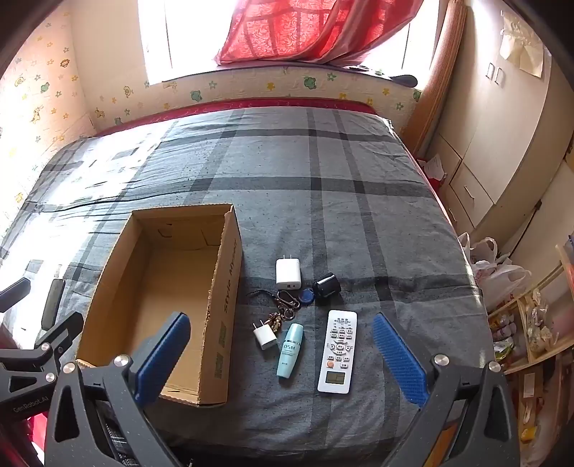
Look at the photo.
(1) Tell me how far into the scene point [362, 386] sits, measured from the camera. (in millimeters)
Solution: 275 millimeters
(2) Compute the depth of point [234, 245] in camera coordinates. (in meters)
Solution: 0.364 meters
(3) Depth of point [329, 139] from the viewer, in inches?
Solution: 27.2 inches
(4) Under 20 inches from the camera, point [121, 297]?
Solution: yep
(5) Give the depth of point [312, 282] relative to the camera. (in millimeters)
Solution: 388 millimeters
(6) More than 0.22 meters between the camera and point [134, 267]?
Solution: yep
